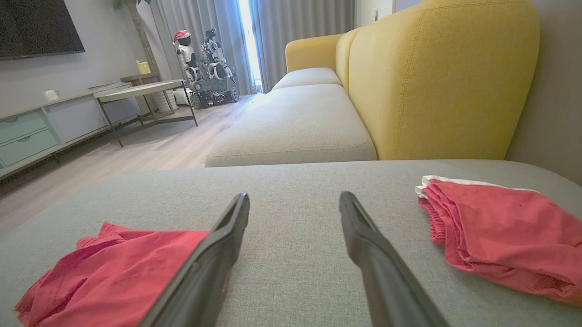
A straight line from the table at (x=140, y=89) to pixel (x=441, y=195) would be 2.48 meters long.
The table at (x=140, y=89) appears at a camera distance of 2.00 meters.
Pixel (x=83, y=150) has a depth from the camera of 2.14 meters.
Between pixel (x=258, y=83) and pixel (x=420, y=223), the one lying at greater depth is pixel (x=258, y=83).
